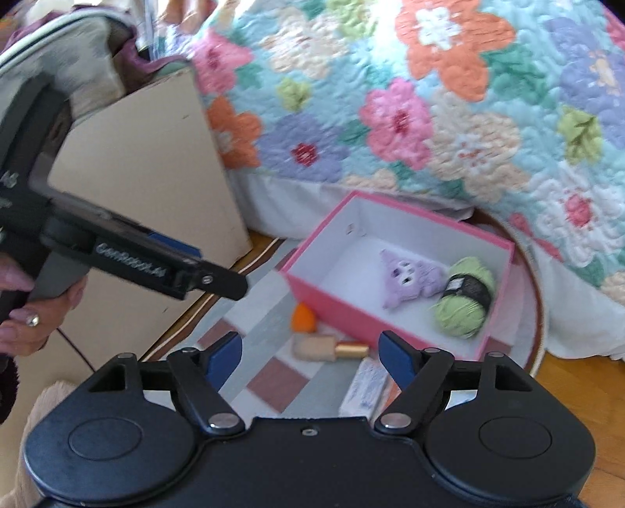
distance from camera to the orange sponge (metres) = 0.437
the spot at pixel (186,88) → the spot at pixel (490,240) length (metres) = 0.519
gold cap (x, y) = (353,350)
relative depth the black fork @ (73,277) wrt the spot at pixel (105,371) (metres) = Not in frame.
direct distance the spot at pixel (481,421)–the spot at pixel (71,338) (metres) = 0.500
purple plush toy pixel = (406,274)
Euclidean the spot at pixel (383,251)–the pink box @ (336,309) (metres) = 0.164
